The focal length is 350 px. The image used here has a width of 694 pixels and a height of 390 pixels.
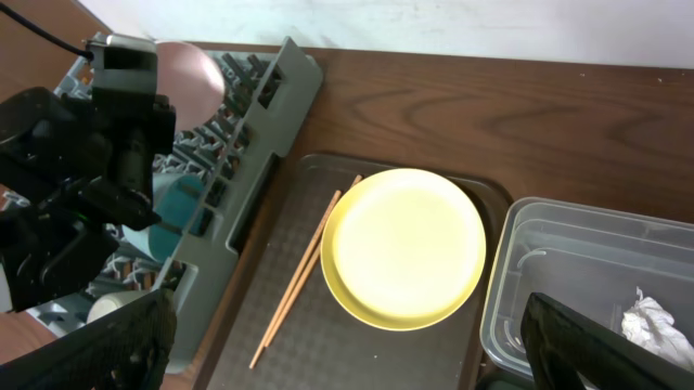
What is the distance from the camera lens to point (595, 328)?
7.4 cm

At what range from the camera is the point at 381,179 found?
1.438ft

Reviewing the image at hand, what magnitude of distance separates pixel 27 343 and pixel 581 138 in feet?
2.768

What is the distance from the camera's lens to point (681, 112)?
1.210ft

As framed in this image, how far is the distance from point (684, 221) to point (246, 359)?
18.87 inches

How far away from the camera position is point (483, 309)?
1.158 ft

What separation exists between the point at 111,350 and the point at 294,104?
0.476 meters

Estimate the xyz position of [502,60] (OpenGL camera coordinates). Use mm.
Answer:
(212, 178, -468)

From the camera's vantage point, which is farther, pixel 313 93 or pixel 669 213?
pixel 313 93

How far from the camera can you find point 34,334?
0.560 metres

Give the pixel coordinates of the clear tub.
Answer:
[564, 234]

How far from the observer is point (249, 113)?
17.68 inches

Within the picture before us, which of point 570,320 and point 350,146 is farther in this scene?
point 350,146

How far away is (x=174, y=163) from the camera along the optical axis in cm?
57.5

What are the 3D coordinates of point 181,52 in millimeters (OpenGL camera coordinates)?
(-195, 170, -421)

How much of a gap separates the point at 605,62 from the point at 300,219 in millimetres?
419

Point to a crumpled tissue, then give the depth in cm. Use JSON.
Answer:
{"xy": [651, 319], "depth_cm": 29.4}

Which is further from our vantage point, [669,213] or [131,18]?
[131,18]

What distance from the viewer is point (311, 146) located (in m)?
0.518
